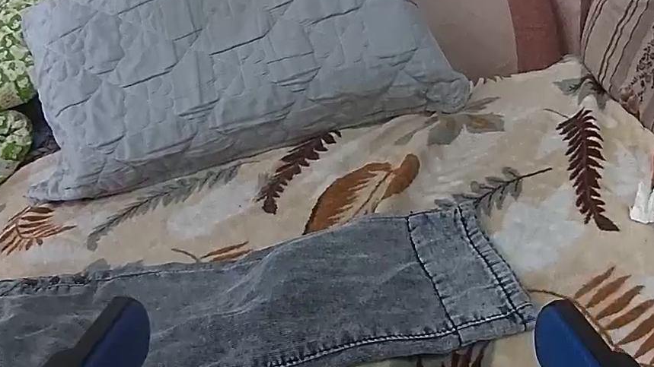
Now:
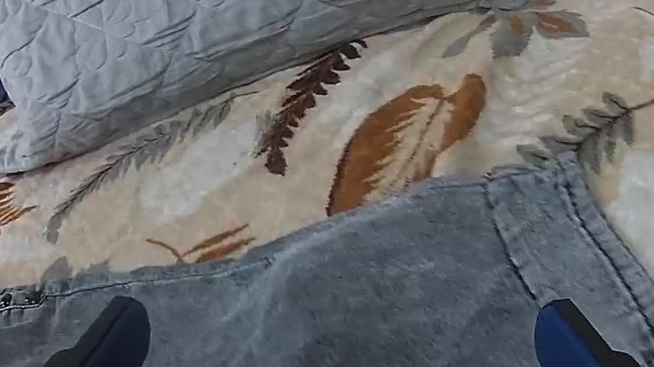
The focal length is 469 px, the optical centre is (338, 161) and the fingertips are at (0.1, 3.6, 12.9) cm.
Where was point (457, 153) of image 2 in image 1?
[393, 201]
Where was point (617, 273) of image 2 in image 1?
[488, 267]
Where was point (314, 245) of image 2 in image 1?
[292, 244]
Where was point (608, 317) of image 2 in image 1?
[478, 289]
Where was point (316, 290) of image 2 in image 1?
[292, 262]
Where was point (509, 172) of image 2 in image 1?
[424, 211]
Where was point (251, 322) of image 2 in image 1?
[249, 285]
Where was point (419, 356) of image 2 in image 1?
[352, 294]
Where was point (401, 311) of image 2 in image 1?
[344, 274]
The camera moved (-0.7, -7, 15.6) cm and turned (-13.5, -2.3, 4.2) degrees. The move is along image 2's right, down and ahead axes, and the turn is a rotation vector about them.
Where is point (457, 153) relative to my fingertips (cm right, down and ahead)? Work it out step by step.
In image 1: (393, 201)
Lens distortion: small
With the camera's turn undone = (393, 201) rotated by (13.5, 2.3, -4.2) degrees = (412, 85)
Parallax in y = 85 - 153 = -68 px
Pixels from centre = 85 - 161 = -76 px
Depth = (focal length * move down - pixels from centre * move ahead) / parallax = (469 * (-7) - (-76) * 15.6) / (-68) = (-3283 - (-1185.6)) / (-68) = -2097.4 / (-68) = 30.8 cm
Right of the camera ≈ 8.0 cm
Down from the camera ≈ -0.6 cm
Offset = (right, down, depth) - fingertips = (8.0, -0.6, 30.8) - (0.1, 3.6, 12.9) = (7.9, -4.2, 17.9) cm
If I closed now, would that point be between the fingertips? no
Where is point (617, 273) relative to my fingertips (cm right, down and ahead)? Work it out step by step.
In image 1: (488, 267)
Lens distortion: too large to triangulate
Depth ≈ 21.4 cm
Right of the camera ≈ 15.0 cm
Down from the camera ≈ 6.0 cm
Offset = (right, down, depth) - fingertips = (15.0, 6.0, 21.4) - (0.1, 3.6, 12.9) = (14.9, 2.4, 8.5) cm
If I closed now, would that point be between the fingertips? no
